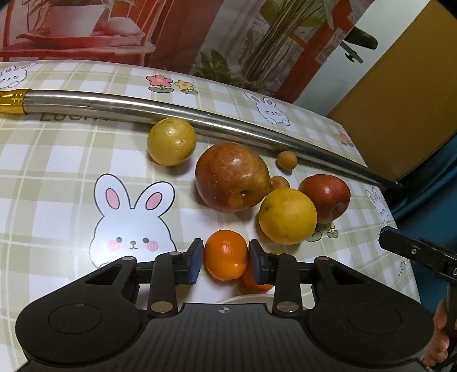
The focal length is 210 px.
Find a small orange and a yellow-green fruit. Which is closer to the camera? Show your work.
Small orange: pixel (226, 252), depth ≈ 13.7 cm
Yellow-green fruit: pixel (171, 142), depth ≈ 17.2 cm
Depths: 13.7 < 17.2
Closer: small orange
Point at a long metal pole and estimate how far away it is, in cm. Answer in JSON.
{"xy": [200, 116], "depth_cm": 21.4}
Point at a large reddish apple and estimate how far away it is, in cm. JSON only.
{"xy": [233, 177], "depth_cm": 15.8}
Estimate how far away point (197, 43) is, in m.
0.407
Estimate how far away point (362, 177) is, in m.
0.365
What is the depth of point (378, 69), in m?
0.380
